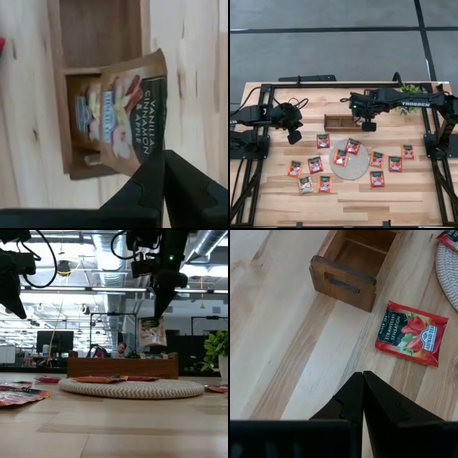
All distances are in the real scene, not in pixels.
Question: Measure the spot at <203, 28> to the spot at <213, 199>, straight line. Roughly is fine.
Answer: Approx. 24 centimeters.

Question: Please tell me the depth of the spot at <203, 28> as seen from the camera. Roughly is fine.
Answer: Approx. 26 centimeters.

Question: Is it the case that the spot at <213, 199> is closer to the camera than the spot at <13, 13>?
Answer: Yes.

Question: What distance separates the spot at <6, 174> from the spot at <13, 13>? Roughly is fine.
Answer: Approx. 15 centimeters.

